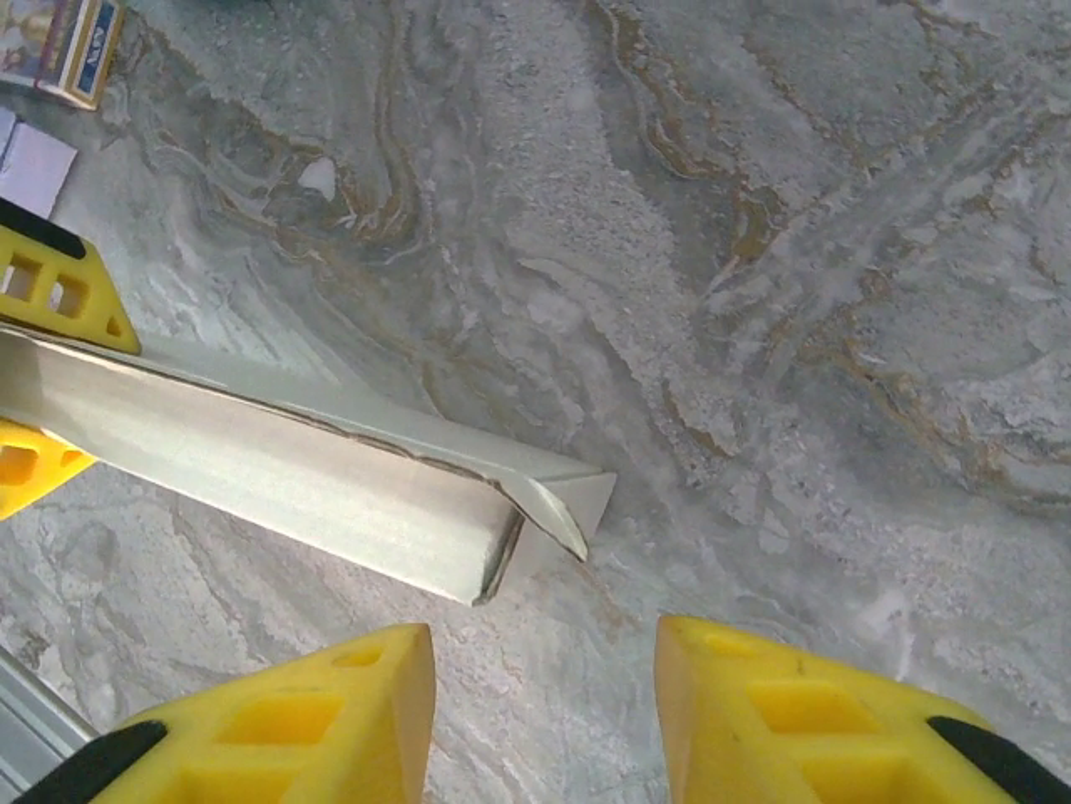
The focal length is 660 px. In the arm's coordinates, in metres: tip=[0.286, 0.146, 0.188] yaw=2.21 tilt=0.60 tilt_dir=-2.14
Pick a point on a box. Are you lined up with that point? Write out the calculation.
Box: pixel (57, 42)
Where the gripper would land if lowered straight down: (644, 538)
Error right in the picture ~ -0.286 m
Error up in the picture ~ 0.249 m
Picture right, in the arm's axes = (cos(yaw), sin(yaw)) = (cos(2.21), sin(2.21)) = (-0.597, 0.803)
Picture up, in the arm's axes = (-sin(yaw), cos(yaw)) = (-0.803, -0.597)
Move = error right * picture right + error up * picture up = -0.286 * (-0.597, 0.803) + 0.249 * (-0.803, -0.597) = (-0.029, -0.378) m
Target = tip + move = (0.286, 0.146) + (-0.029, -0.378) = (0.257, -0.232) m
Length of the move = sqrt((-0.029)**2 + (-0.378)**2) = 0.379 m
Lined up (within 0.02 m)? 0.379 >= 0.02, so no
